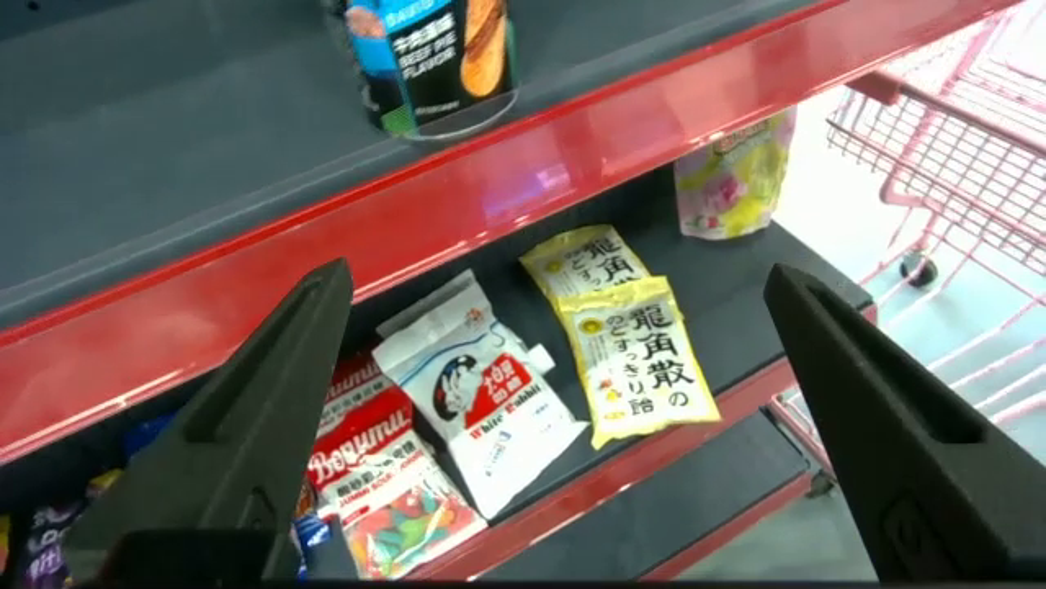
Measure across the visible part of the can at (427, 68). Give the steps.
True size ≈ 5.8 cm
Opposite edges: (357, 68), (515, 68)
Size in the image = 515 - 357 = 158 px
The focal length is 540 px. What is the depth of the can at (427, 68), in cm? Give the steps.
Depth = focal length × true size / size in the image = 540 × 5.8 / 158 = 19.8 cm
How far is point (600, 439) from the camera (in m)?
0.547
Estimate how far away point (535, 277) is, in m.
0.687
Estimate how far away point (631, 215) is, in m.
0.745
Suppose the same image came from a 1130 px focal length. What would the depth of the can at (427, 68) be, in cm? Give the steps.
Depth = focal length × true size / size in the image = 1130 × 5.8 / 158 = 41.5 cm
